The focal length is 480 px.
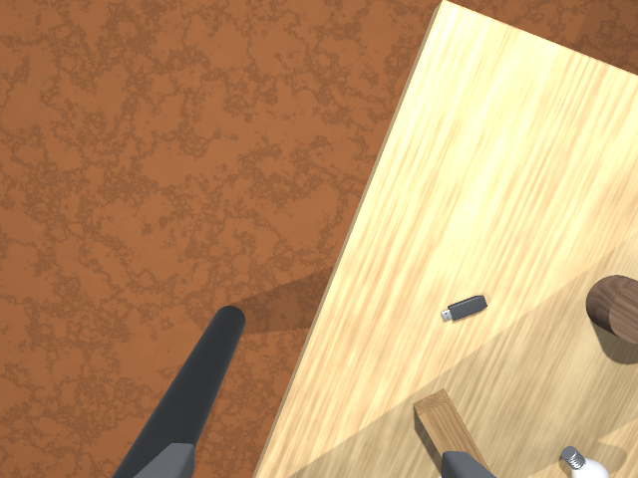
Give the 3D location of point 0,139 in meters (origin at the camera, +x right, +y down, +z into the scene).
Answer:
(-0.852, -0.265, 1.270)

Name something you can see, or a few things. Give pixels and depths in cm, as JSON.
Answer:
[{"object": "cylinder", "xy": [628, 309], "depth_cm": 38.4}, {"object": "block", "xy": [446, 425], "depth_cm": 40.9}, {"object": "bulb", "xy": [583, 465], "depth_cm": 41.8}, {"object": "plug", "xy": [465, 308], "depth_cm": 41.1}]

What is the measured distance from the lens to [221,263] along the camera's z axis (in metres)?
1.33

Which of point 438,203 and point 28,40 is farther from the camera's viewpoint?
point 28,40

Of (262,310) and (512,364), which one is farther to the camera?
(262,310)

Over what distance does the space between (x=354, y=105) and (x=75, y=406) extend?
1.17 metres

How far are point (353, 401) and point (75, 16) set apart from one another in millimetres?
1255

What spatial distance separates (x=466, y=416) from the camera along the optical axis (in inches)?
17.00

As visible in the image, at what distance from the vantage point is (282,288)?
1345 millimetres

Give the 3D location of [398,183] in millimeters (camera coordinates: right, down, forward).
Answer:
(65, -45, 399)

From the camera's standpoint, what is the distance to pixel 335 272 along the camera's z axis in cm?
41.6

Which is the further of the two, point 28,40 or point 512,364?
point 28,40

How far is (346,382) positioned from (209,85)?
103.2 cm

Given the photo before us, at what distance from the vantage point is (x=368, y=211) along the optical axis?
40.2 centimetres

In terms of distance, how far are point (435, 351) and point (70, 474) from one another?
1.44m

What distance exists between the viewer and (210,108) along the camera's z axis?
126.6cm

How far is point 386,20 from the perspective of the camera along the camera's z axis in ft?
4.07

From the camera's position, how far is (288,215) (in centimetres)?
131.3
